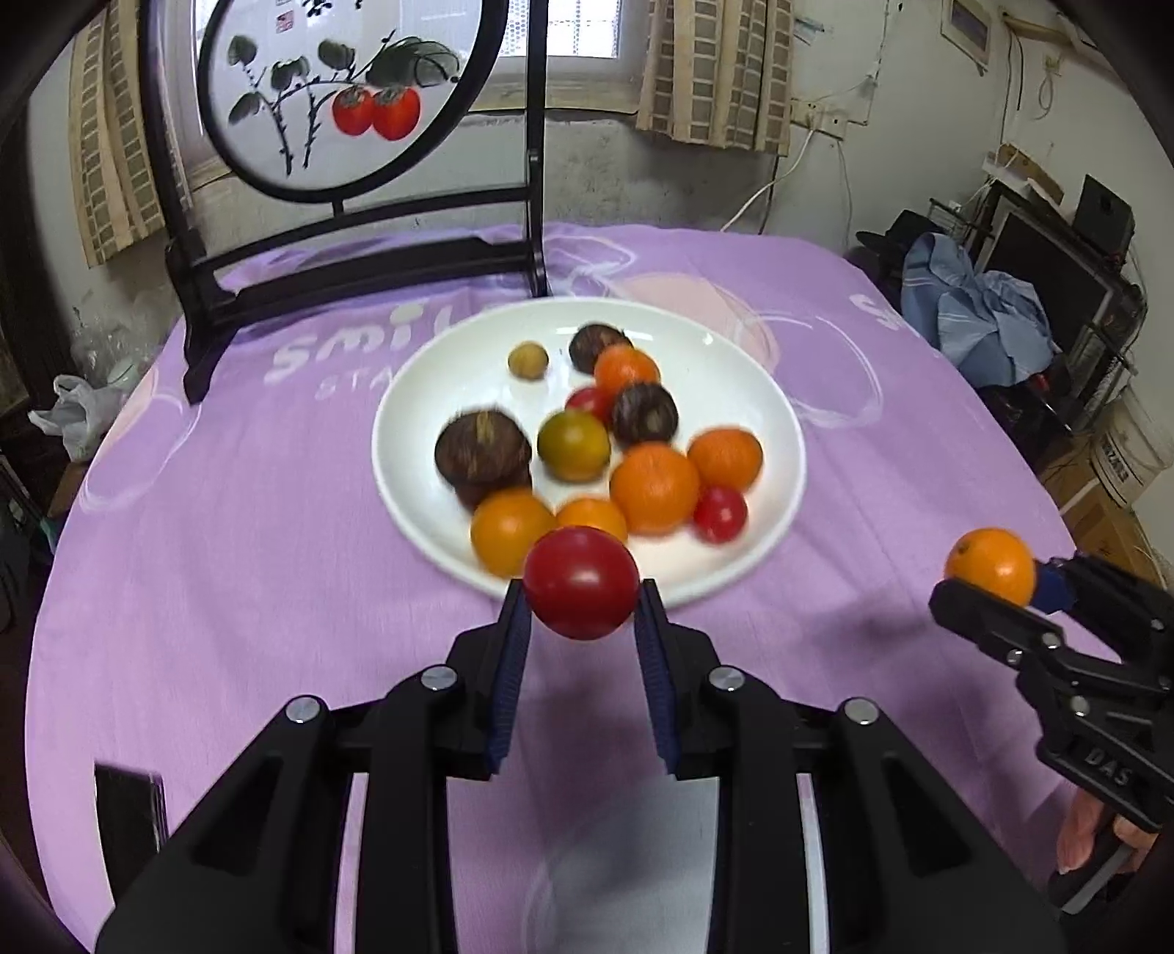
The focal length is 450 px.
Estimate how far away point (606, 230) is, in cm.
47.5
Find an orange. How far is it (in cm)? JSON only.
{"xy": [654, 481], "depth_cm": 21.2}
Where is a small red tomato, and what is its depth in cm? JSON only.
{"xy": [580, 577], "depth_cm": 10.4}
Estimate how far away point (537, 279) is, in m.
0.342
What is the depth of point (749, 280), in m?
0.417
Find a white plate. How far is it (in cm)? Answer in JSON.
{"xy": [715, 382], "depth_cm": 31.0}
